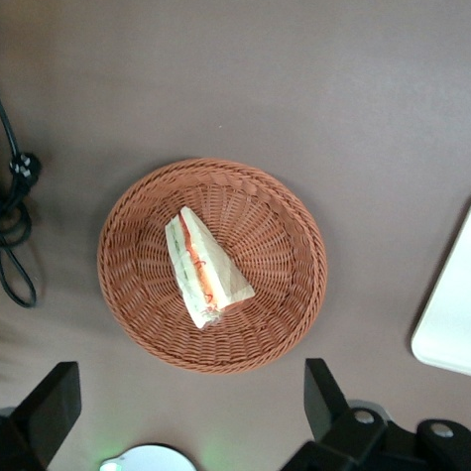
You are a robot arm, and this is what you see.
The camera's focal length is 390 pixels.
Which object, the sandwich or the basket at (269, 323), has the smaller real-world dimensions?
The sandwich.
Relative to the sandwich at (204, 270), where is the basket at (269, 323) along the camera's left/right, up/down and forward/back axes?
Right: 3.2 inches, down: 3.3 inches, forward: 3.9 inches.
